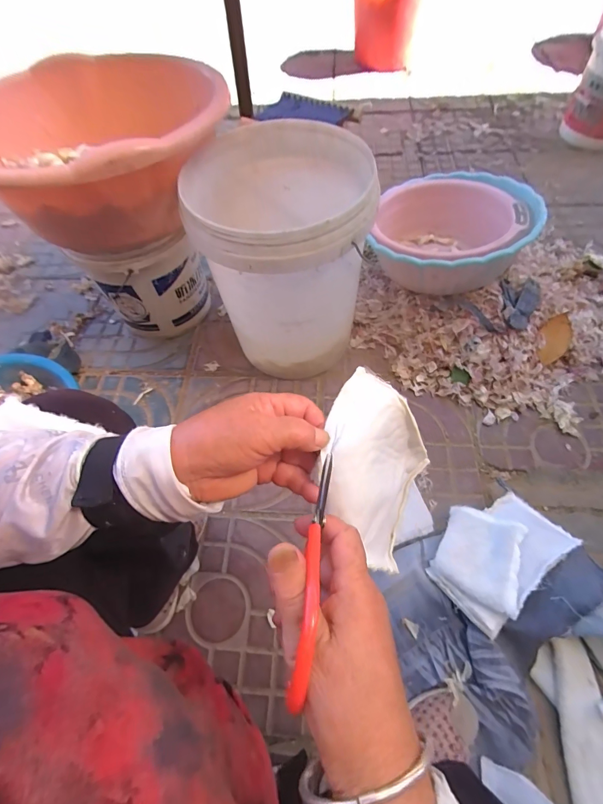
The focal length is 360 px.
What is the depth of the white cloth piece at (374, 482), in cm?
28.7
